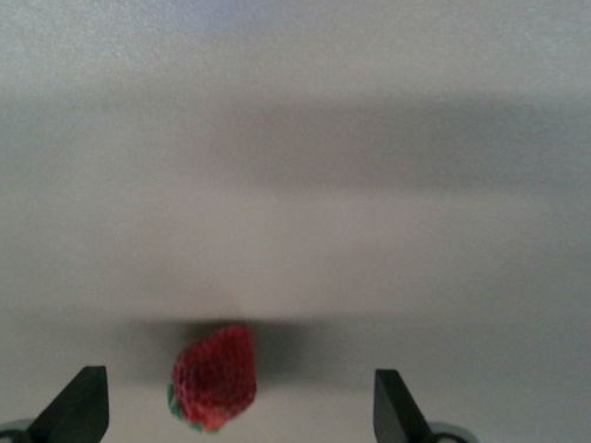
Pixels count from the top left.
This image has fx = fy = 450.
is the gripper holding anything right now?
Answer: no, its fingers are open and don't seem to be gripping anything.
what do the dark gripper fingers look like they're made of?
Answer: they look like black plastic or rubber.
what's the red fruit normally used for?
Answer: eating
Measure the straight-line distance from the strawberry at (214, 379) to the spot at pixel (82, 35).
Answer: The strawberry at (214, 379) and the spot at pixel (82, 35) are 0.12m apart.
